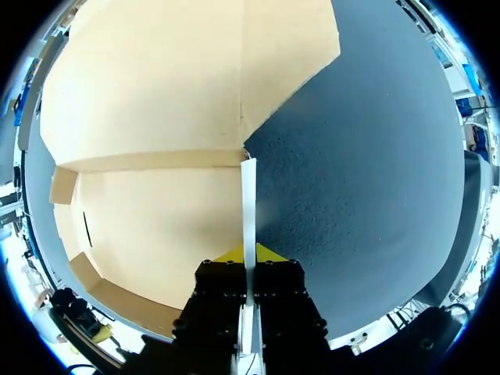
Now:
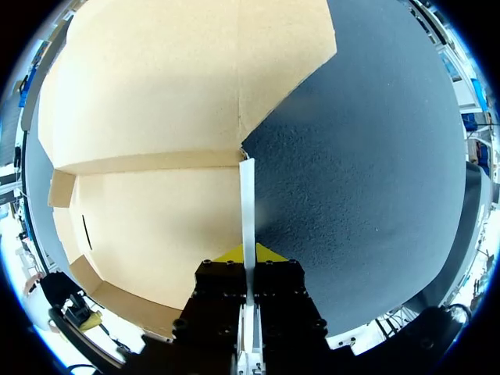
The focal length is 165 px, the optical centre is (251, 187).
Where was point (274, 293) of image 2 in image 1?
on the gripper
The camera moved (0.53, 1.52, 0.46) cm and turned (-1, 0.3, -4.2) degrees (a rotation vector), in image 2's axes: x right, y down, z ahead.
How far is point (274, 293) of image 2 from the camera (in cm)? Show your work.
In image 1: it moves with the camera, so can't triangulate
Depth: about 6.0 cm
